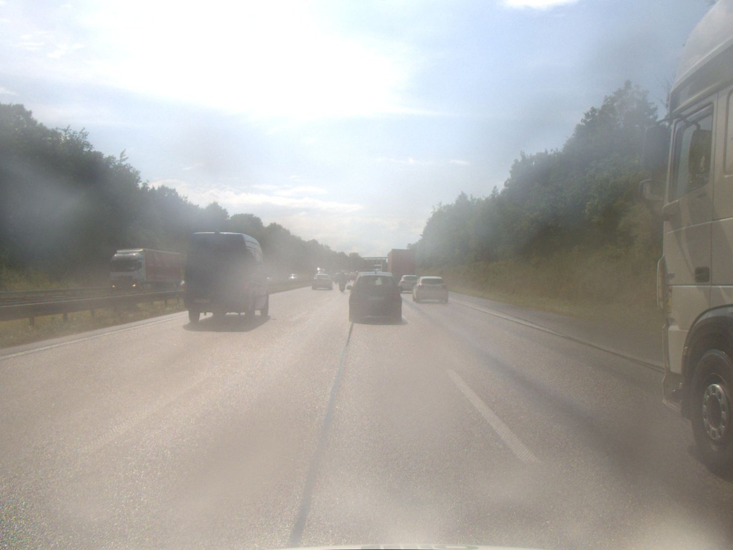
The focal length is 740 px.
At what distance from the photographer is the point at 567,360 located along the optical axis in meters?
13.6

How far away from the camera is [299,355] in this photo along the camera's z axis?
13838 millimetres

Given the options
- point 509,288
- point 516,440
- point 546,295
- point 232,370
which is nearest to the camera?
point 516,440

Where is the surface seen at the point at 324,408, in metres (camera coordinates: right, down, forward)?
(-0.47, 1.43, 8.32)

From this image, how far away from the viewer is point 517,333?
19536 millimetres

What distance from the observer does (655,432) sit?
280 inches

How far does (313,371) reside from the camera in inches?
458

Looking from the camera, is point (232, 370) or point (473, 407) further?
point (232, 370)

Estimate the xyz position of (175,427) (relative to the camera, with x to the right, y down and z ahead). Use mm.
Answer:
(-1863, 1420, 7256)

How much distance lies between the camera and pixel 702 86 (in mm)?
6401

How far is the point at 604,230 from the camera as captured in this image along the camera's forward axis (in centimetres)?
4711

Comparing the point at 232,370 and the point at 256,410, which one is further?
the point at 232,370

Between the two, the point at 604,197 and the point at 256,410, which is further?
the point at 604,197

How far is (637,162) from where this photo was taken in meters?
50.8

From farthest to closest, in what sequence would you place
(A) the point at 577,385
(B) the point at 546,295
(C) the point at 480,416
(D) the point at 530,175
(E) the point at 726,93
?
(D) the point at 530,175 → (B) the point at 546,295 → (A) the point at 577,385 → (C) the point at 480,416 → (E) the point at 726,93

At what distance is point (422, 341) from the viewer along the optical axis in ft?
54.9

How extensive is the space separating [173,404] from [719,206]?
5.98 m

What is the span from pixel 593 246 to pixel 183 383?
45222mm

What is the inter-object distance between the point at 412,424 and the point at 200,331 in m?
12.8

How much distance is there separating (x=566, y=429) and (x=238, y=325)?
1524 centimetres

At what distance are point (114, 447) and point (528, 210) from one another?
6406 cm

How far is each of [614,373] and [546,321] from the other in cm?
1300

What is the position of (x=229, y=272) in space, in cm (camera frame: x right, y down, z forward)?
(-390, -5, 2113)
